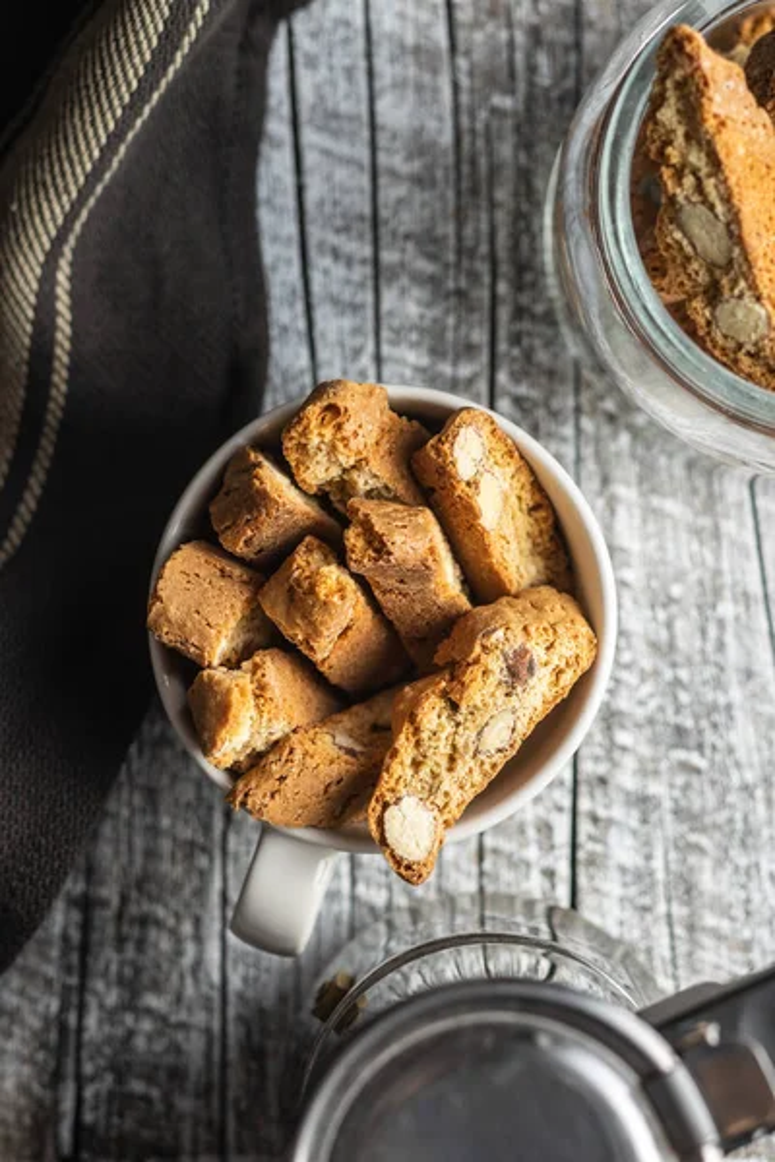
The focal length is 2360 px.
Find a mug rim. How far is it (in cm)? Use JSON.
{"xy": [589, 678], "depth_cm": 45.2}
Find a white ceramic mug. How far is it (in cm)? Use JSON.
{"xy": [520, 779], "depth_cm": 45.2}
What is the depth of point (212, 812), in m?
0.51
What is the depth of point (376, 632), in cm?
44.9
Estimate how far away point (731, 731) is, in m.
0.51
